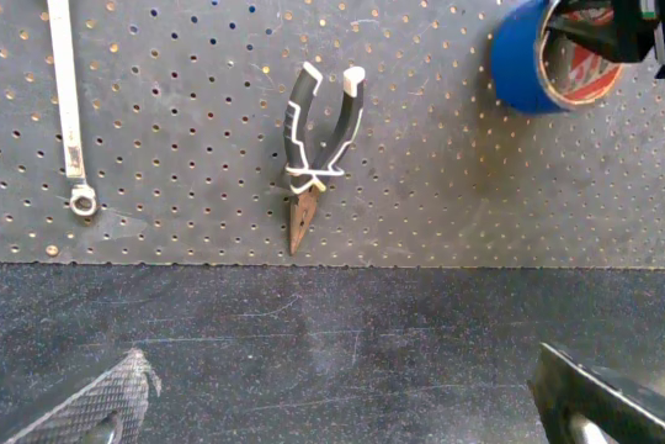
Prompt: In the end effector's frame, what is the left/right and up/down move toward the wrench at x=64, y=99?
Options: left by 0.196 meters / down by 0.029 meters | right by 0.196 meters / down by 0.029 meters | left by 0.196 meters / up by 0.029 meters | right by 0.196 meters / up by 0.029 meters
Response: left by 0.196 meters / up by 0.029 meters

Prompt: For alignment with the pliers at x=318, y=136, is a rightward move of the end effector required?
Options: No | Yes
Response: No

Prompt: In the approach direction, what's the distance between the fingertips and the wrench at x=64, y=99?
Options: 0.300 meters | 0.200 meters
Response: 0.200 meters

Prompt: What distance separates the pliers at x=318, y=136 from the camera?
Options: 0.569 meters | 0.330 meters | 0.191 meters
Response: 0.330 meters

